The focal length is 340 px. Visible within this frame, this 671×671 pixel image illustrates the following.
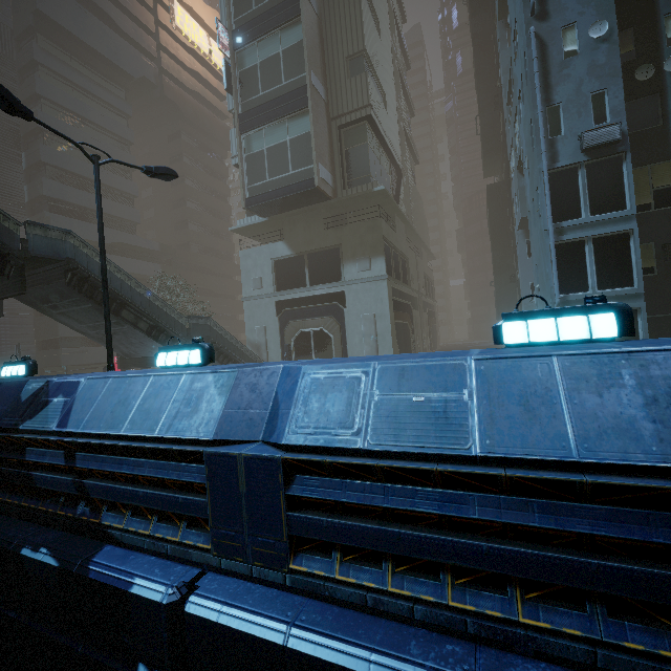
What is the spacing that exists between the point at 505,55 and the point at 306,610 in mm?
32843

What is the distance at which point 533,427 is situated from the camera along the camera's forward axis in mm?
2627

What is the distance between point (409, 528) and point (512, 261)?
102 ft

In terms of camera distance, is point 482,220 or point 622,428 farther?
point 482,220

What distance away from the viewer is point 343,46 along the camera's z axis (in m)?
23.4

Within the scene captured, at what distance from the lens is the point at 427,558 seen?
2764 mm

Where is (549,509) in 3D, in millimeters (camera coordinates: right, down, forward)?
(1559, 1262, 2439)

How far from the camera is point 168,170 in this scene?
34.2ft

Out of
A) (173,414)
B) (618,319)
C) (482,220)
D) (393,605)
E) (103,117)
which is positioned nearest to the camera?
(393,605)

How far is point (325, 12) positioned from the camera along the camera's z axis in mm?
23891

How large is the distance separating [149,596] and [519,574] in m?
3.61

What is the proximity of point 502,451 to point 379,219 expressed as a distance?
2176cm

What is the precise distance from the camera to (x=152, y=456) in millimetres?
4203

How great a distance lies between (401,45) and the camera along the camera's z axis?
126ft

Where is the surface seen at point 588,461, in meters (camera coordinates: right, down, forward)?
(1.79, 0.89, 2.37)

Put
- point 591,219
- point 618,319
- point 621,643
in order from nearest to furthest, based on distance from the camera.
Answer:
point 621,643
point 618,319
point 591,219

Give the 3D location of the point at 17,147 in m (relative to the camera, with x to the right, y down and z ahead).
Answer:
(-28.65, -16.94, 30.20)

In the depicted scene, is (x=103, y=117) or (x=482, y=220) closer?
(x=103, y=117)

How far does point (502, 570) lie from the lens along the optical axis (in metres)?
2.53

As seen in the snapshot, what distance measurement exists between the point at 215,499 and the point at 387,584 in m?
1.96

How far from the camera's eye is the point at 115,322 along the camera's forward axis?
15016 mm

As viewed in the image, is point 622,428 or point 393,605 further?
point 393,605

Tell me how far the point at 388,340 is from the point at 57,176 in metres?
33.4
